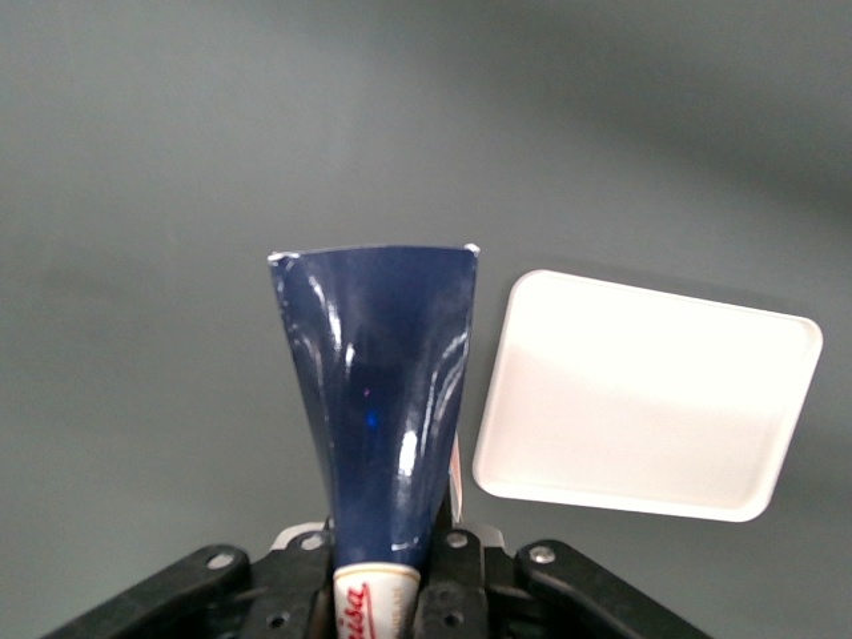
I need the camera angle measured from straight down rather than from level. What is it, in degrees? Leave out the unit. 11
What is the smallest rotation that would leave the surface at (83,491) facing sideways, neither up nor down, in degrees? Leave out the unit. 90
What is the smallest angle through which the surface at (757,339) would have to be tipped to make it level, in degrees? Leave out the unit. 3
